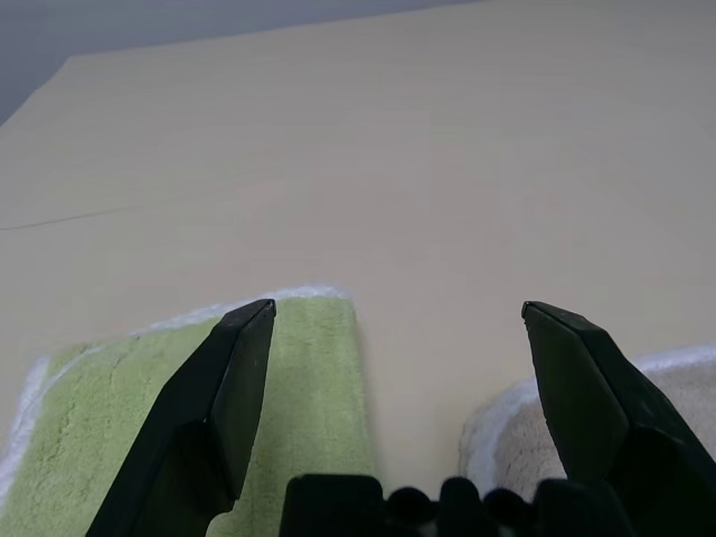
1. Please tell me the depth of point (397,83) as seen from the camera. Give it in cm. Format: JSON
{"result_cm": 53.6}
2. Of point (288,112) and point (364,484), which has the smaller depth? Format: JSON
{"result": "point (364,484)"}
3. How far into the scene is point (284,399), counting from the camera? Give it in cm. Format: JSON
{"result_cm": 16.0}
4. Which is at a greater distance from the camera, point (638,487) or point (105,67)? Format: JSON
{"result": "point (105,67)"}
